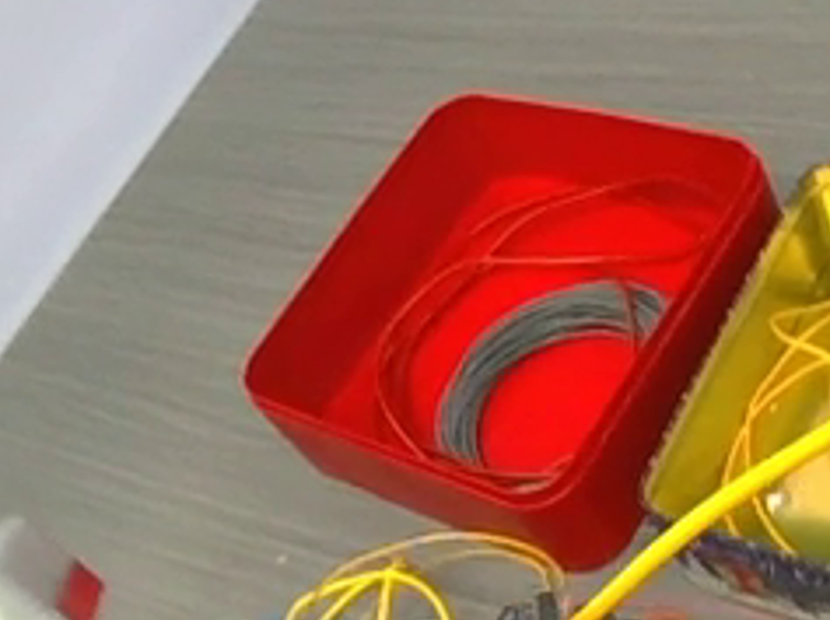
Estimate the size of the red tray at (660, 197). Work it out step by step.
True span ≈ 19.7 cm
Opposite edges: (414, 508), (593, 109)
Span in the image = √((593 - 414)² + (508 - 109)²) = 437 px
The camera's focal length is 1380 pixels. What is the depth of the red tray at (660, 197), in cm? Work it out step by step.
Distance = focal length × true span / span in the image = 1380 × 19.7 / 437 = 62.2 cm
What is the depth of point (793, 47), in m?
0.67
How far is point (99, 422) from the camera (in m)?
0.71
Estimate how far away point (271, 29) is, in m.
0.85
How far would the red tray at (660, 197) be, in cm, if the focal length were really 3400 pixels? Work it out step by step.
Distance = focal length × true span / span in the image = 3400 × 19.7 / 437 = 153.3 cm
